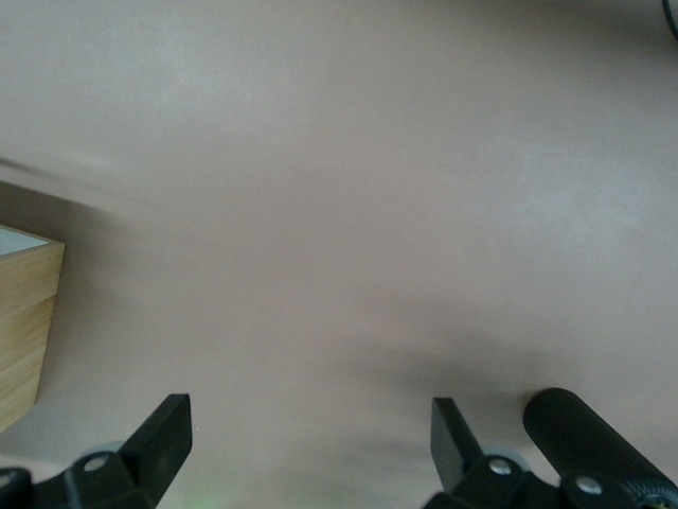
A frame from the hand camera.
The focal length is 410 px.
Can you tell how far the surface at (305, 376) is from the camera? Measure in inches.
The surface at (305, 376) sits about 23.3 in away.

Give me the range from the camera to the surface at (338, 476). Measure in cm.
Somewhere near 62.7 cm.

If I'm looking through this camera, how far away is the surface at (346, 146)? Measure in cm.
Roughly 53.0 cm.

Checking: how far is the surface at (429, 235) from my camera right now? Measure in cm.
It's roughly 55.6 cm from the lens.

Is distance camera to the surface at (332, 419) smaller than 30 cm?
No.

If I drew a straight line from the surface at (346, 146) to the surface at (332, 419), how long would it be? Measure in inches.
~15.4 in

